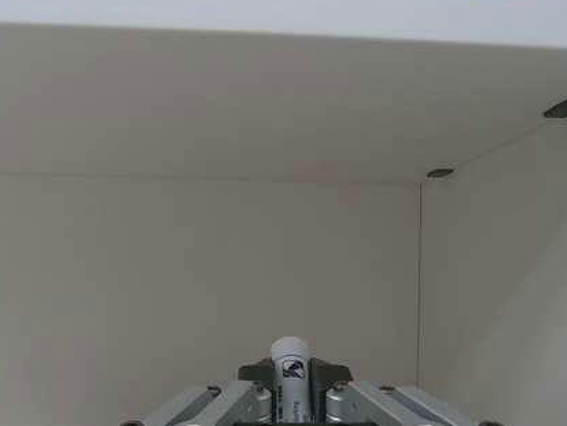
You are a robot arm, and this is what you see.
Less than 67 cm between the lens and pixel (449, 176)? Yes
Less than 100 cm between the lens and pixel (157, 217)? Yes
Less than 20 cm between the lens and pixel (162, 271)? No
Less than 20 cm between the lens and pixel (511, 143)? No
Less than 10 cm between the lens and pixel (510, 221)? No
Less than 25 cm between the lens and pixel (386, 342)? No
